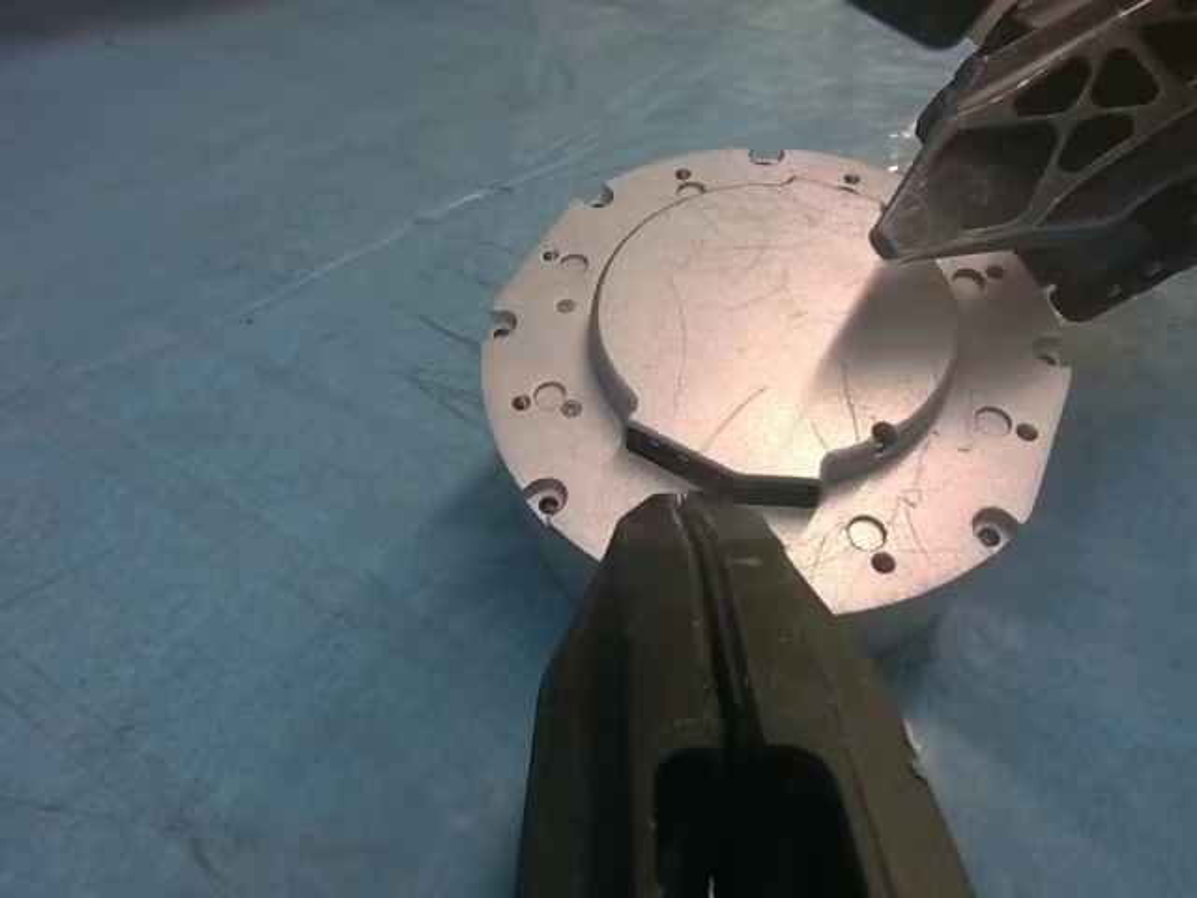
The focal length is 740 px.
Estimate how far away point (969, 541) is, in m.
0.099
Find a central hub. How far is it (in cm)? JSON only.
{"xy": [771, 356], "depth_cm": 11.4}
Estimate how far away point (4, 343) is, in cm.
18.0
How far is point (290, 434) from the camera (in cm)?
16.1
